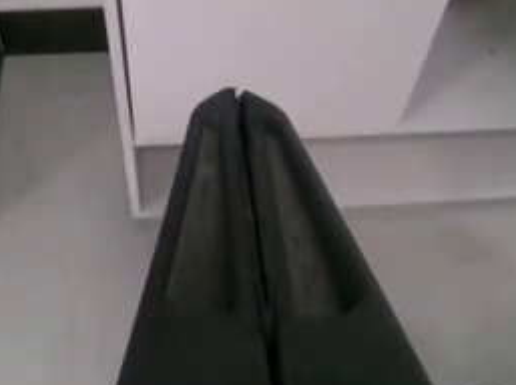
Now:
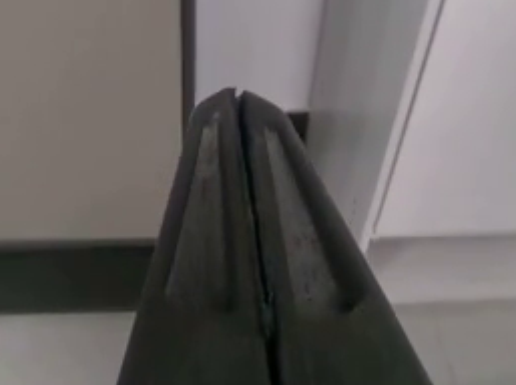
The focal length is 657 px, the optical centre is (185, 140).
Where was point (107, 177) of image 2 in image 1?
out of view
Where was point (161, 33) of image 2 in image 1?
out of view
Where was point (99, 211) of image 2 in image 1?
out of view
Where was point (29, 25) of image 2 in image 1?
out of view
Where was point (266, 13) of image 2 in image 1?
out of view
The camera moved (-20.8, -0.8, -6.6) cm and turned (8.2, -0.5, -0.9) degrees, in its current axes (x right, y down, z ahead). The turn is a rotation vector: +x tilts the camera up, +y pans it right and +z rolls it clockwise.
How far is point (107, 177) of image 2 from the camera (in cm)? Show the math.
In image 1: out of view, so can't triangulate
Estimated depth: about 52.6 cm
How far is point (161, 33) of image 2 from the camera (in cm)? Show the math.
In image 1: out of view, so can't triangulate
Estimated depth: about 43.5 cm
